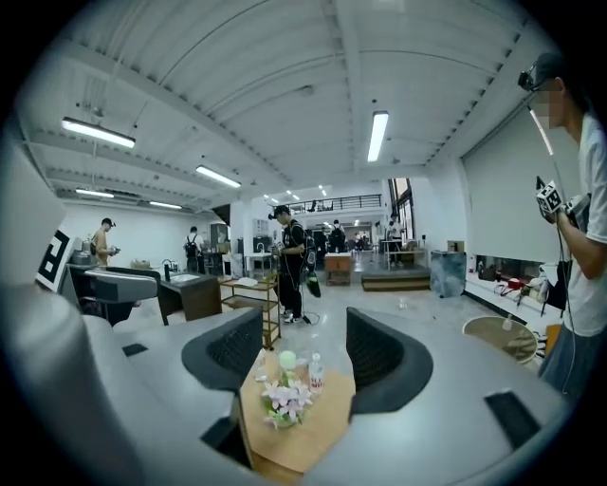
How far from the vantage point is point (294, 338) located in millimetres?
1425

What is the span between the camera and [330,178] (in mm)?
3405

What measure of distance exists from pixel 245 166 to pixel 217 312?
2778 mm

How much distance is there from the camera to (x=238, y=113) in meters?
1.397

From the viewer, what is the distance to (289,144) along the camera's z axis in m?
2.202

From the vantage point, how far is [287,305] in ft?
5.664

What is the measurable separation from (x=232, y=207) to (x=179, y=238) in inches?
95.79

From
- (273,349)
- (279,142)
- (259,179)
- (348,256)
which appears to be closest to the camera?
(273,349)

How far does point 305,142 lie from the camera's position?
217.0 centimetres

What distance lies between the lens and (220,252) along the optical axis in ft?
14.572

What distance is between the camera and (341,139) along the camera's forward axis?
206.0 centimetres

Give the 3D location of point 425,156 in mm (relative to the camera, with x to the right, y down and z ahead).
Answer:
(2565, -1760, 2205)

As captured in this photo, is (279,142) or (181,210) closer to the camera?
(279,142)

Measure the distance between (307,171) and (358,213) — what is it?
2.277 m

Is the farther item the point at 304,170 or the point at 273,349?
the point at 304,170

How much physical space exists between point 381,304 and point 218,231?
213.97 inches

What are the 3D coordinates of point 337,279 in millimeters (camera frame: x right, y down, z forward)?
(795, 953, 3275)

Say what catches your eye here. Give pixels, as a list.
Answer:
- flowers [284,400]
